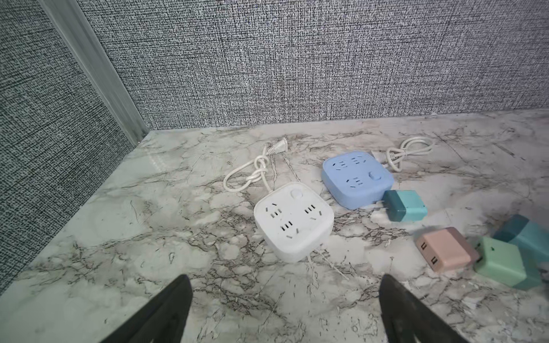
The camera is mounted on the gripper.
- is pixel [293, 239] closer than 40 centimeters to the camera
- Yes.
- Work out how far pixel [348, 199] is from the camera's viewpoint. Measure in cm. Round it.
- Somewhere near 30 centimeters.
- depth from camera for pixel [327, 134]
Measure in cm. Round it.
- 46 centimeters.
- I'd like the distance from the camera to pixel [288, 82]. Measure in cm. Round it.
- About 49 centimeters from the camera.
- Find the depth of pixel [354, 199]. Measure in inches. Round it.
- The depth is 12 inches.
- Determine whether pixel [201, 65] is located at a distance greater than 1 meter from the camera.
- No.
